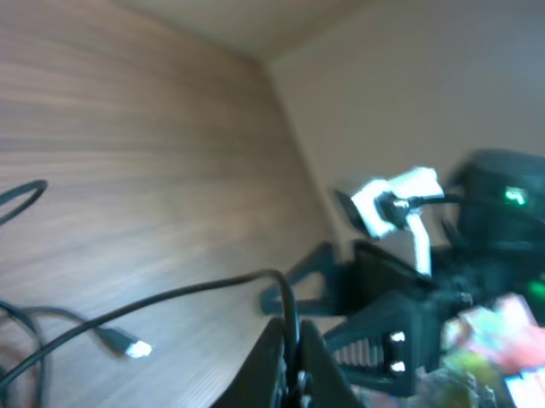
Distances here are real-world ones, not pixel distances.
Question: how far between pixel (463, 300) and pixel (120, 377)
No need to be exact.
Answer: Around 29 cm.

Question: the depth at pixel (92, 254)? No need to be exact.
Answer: About 35 cm from the camera.

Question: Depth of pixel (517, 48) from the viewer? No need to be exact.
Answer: Roughly 73 cm.

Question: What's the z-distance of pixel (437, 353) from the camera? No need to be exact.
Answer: Close to 21 cm.

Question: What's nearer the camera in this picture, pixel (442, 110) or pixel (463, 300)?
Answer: It looks like pixel (463, 300) is nearer.

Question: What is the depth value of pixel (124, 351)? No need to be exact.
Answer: Roughly 35 cm from the viewpoint.

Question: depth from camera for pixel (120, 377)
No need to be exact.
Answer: Depth: 33 cm.

